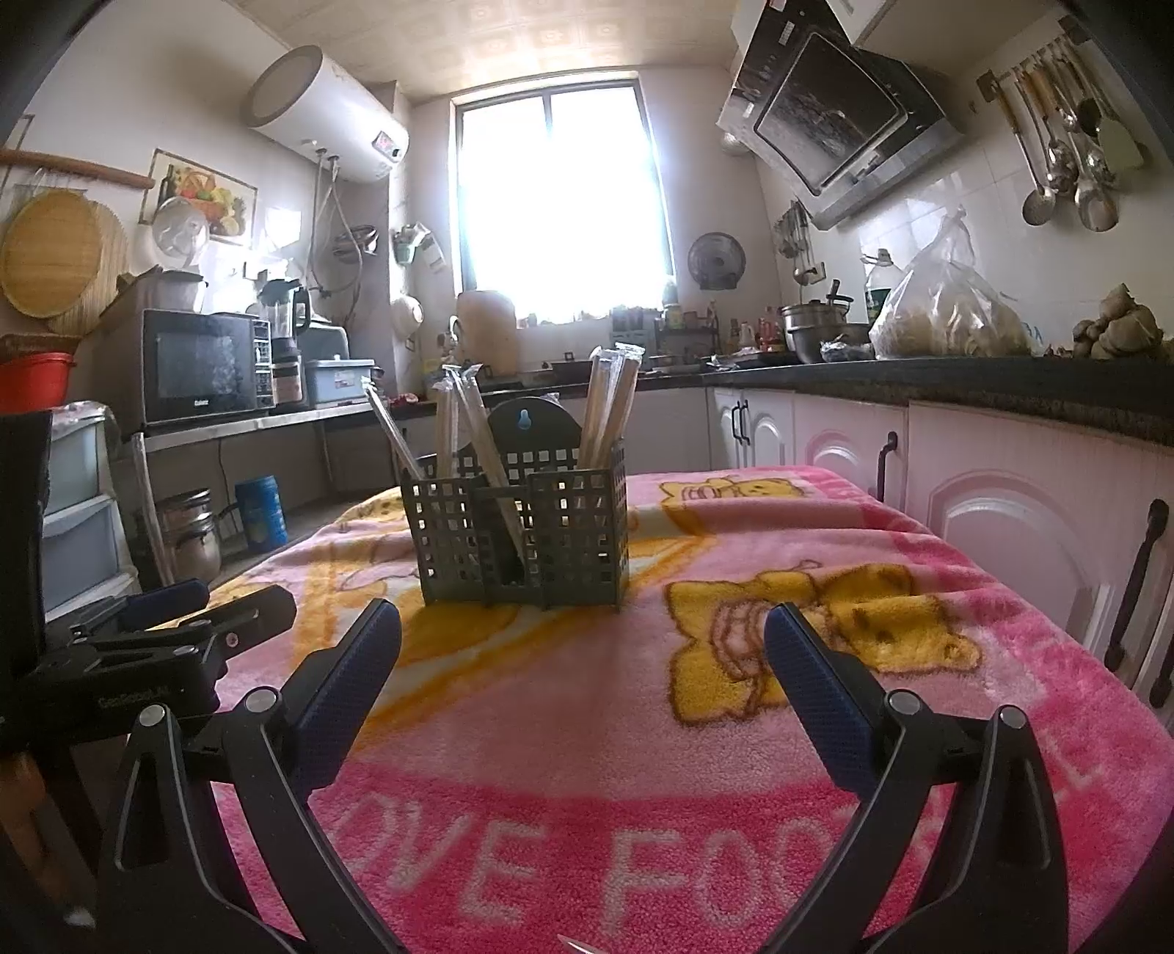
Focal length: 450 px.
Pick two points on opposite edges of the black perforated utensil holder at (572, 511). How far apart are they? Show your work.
True span ≈ 17.6 cm
Opposite edges: (514, 400), (514, 602)
Span in the image = 602 - 400 = 202 px
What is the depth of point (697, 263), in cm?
201.4
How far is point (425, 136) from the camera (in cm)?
195.4
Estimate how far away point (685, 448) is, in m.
1.681
